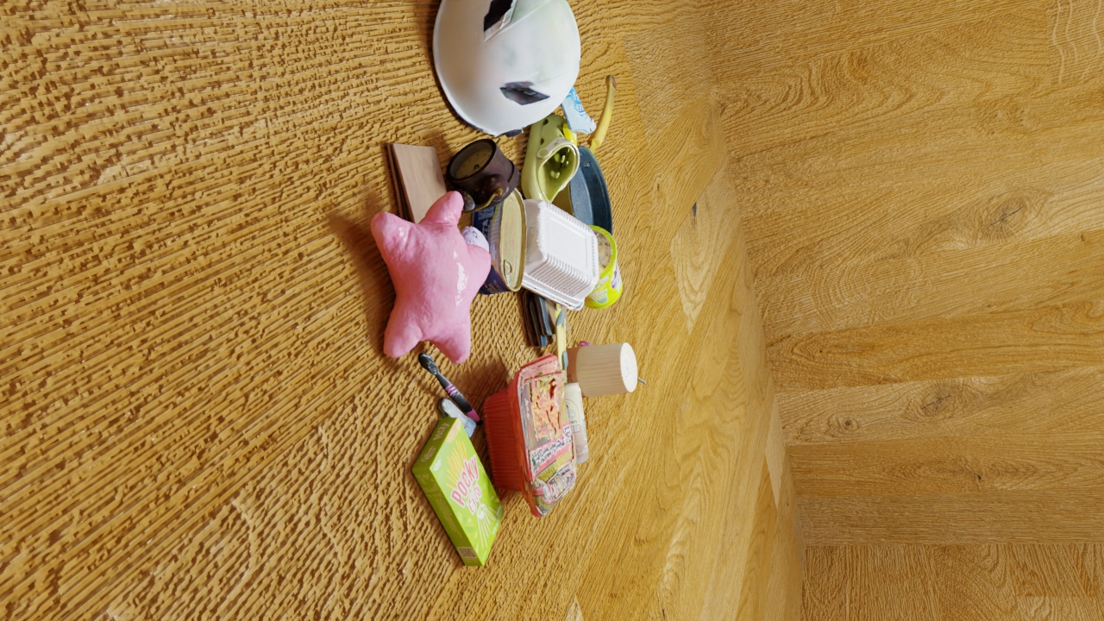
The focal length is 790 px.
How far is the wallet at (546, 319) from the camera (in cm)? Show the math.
Opposite edges: (540, 296), (541, 349)
True size ≈ 8.0 cm
Apparent size = √((541 − 540)² + (349 − 296)²) = 53 px
Depth = focal length × true size / apparent size = 790 × 8.0 / 53 = 119.2 cm
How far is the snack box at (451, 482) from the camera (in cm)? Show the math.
Opposite edges: (429, 437), (488, 557)
True size ≈ 15.3 cm
Apparent size = √((488 − 429)² + (557 − 437)²) = 134 px
Depth = focal length × true size / apparent size = 790 × 15.3 / 134 = 90.2 cm
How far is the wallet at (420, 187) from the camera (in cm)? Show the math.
Opposite edges: (401, 143), (417, 223)
True size ≈ 9.4 cm
Apparent size = √((417 − 401)² + (223 − 143)²) = 82 px
Depth = focal length × true size / apparent size = 790 × 9.4 / 82 = 90.6 cm
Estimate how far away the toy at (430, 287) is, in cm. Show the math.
Opposite edges: (454, 191), (454, 363)
True size ≈ 18.9 cm
Apparent size = 363 − 191 = 172 px
Depth = focal length × true size / apparent size = 790 × 18.9 / 172 = 86.8 cm
